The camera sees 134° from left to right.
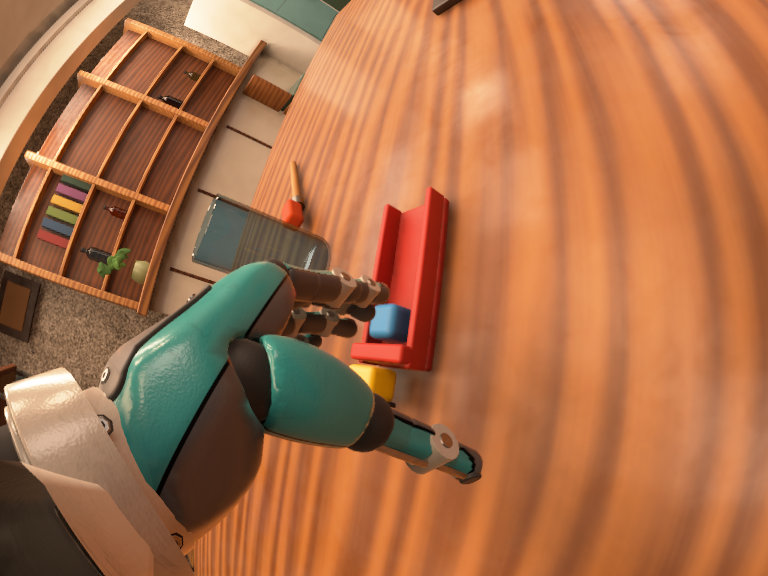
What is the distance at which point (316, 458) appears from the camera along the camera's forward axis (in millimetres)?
300

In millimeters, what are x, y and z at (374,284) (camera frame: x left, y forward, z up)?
(4, 128, 1)

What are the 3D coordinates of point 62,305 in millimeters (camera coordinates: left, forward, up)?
(2929, 1976, -159)

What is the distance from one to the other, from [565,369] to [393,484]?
0.501ft

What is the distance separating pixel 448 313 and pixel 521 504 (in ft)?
0.456

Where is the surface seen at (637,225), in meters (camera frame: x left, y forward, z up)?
(-0.142, 0.144, 0.035)

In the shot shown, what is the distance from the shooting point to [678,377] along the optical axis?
0.109 meters

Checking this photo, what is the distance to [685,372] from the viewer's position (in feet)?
0.350

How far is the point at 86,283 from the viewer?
1.823m

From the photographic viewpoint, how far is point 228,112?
2185mm

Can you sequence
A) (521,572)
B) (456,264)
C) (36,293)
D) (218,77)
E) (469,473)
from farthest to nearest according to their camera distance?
(218,77), (36,293), (456,264), (521,572), (469,473)

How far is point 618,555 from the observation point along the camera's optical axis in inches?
3.74

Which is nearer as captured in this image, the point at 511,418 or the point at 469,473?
the point at 469,473

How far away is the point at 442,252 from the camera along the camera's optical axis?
0.248m

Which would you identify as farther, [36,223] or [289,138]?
[36,223]

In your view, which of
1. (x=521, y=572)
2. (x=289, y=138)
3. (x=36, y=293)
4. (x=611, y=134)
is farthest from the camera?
(x=36, y=293)

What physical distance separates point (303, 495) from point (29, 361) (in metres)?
3.430

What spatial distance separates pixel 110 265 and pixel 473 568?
2589 mm

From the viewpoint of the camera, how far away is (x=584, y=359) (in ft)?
0.496

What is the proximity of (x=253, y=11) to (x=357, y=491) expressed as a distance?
3198 mm

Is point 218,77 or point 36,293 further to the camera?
point 218,77

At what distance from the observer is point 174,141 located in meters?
2.363

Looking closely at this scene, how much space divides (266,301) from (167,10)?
526.3 cm
